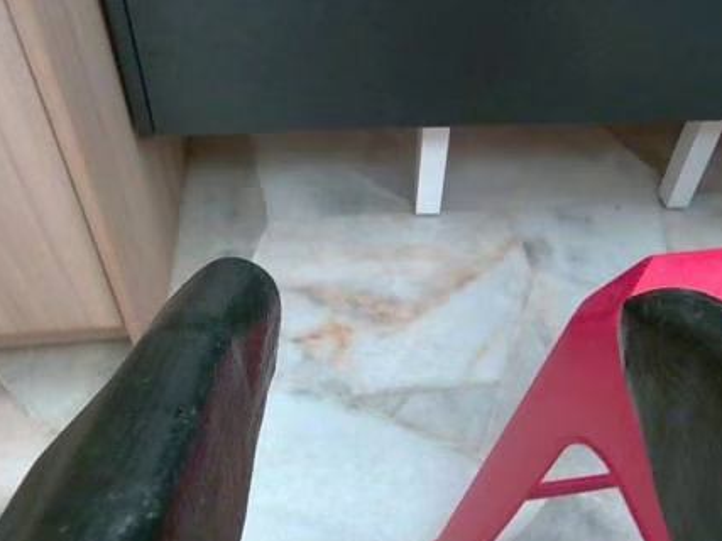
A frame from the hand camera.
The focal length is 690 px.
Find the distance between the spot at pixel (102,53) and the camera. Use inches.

Roughly 26.5 in.

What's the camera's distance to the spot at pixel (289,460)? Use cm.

It's about 75.7 cm away.

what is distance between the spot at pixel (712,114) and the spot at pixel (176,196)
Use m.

That's roughly 0.738 m.

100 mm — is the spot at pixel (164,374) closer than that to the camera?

yes

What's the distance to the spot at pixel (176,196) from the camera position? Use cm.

The camera is 100.6 cm from the spot at pixel (176,196).

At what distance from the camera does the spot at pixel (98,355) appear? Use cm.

Somewhere near 84.6 cm.

